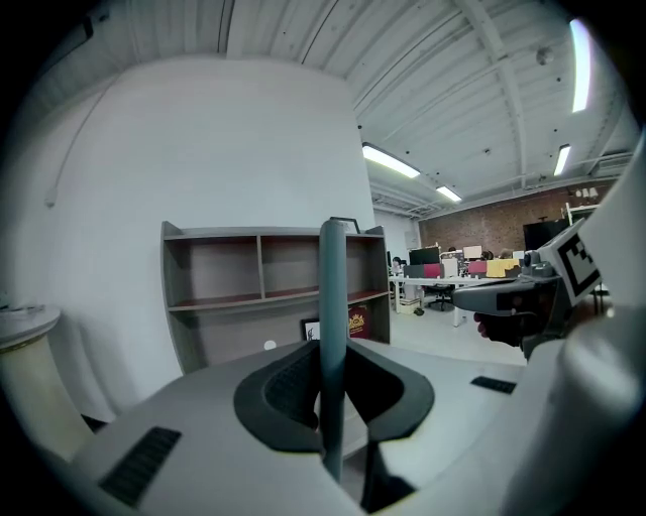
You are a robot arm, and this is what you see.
d(the book at (358, 321), the spot at (404, 321)) ... 7.9 feet.
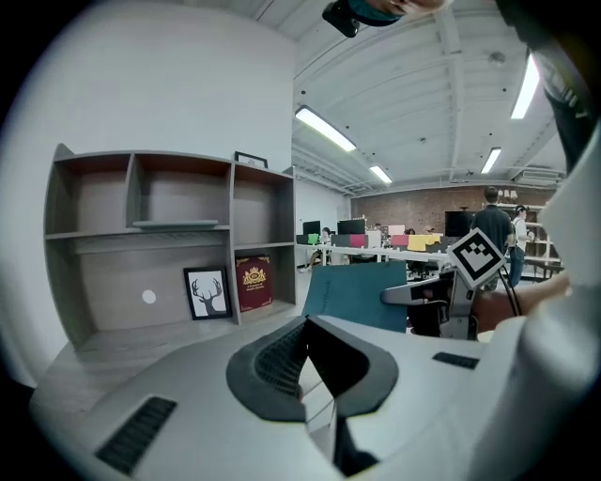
d(the spot at (307, 256), the book at (356, 296)) ... 13.8 feet.
